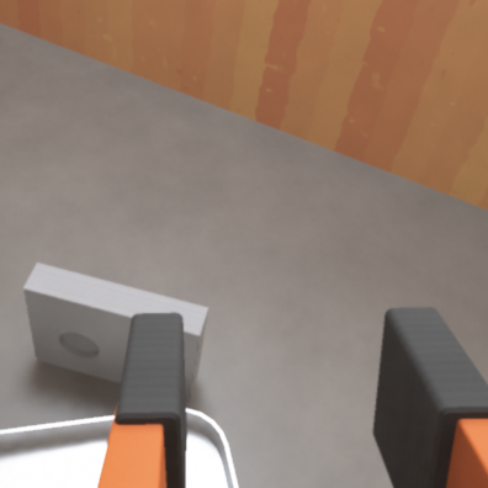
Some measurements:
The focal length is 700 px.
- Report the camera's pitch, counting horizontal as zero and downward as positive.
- 48°
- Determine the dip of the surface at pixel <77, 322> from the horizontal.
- 90°
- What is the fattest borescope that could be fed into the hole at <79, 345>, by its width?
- 3 centimeters
